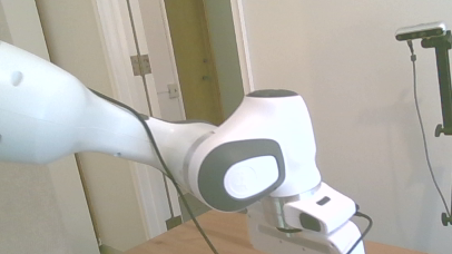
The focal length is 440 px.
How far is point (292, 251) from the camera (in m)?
0.629
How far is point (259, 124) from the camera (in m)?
0.523
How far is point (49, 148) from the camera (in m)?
0.408
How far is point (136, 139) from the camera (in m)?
0.552
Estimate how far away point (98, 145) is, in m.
0.521
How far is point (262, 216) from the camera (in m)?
0.648
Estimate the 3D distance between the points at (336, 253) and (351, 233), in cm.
3.2
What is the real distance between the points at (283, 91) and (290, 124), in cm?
4.0
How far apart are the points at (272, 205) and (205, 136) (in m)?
0.128
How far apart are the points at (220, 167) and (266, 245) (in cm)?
22.0
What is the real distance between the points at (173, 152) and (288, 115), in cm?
15.8
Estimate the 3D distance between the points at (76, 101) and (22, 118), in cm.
5.4
